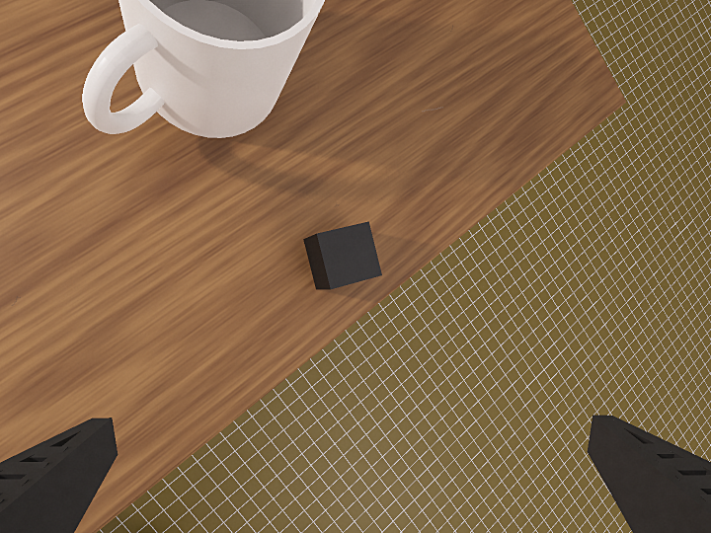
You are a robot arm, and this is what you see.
**Tell me the distance from the camera to the mug at (198, 64).
1: 0.2 m
2: 0.1 m**
1

**Tell me the distance from the camera to the block at (343, 256). [m] Roughly is fine.**
0.3 m

**Tell me the distance from the camera to pixel (674, 294).
1: 1.5 m
2: 2.1 m
3: 2.9 m
4: 1.0 m**
1

**Tell me the distance from the camera to pixel (597, 339).
1: 1.4 m
2: 0.7 m**
1

**Tell me the distance from the camera to pixel (477, 330).
1: 2.6 m
2: 1.2 m**
2

**Tell me the distance from the camera to pixel (448, 264).
1: 1.2 m
2: 0.6 m
3: 0.2 m
4: 0.3 m**
1

**Any idea how far pixel (597, 339) is from the mug at (198, 64)?
1: 0.3 m
2: 1.4 m
3: 0.7 m**
2

**What's the depth to pixel (626, 13)?
1: 1.5 m
2: 0.8 m**
1

